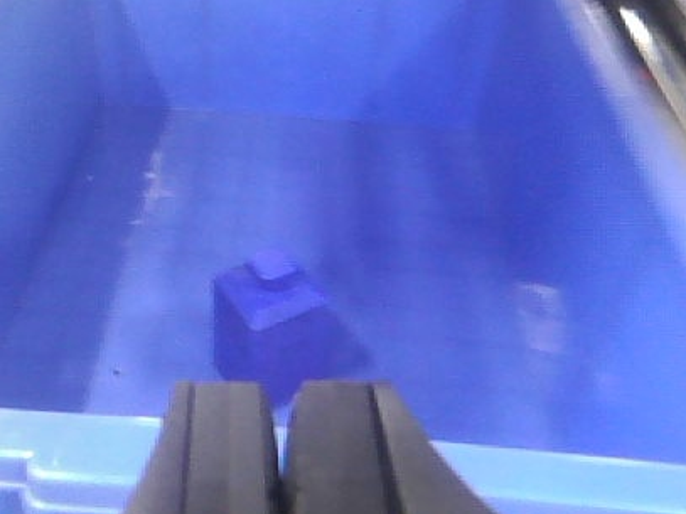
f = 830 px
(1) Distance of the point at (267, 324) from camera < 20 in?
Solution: Yes
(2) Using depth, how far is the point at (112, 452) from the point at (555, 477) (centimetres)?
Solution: Approximately 12.5 cm.
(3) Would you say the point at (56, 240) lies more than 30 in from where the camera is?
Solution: No
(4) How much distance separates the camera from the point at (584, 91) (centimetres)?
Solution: Around 45.1 cm.
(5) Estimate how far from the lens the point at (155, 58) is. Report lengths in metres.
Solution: About 0.653 m.
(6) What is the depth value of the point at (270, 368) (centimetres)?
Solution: 43.0 cm from the camera.
